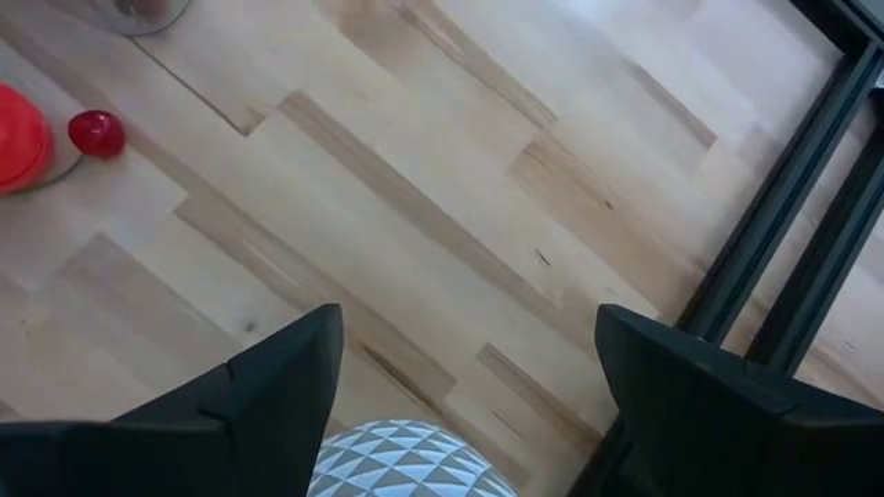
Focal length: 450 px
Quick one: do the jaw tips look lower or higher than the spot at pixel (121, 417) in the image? higher
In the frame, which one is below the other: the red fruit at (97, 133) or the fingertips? the fingertips
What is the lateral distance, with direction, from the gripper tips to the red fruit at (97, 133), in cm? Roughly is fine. left by 18 cm
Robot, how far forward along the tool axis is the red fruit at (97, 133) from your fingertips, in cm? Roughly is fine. 13 cm
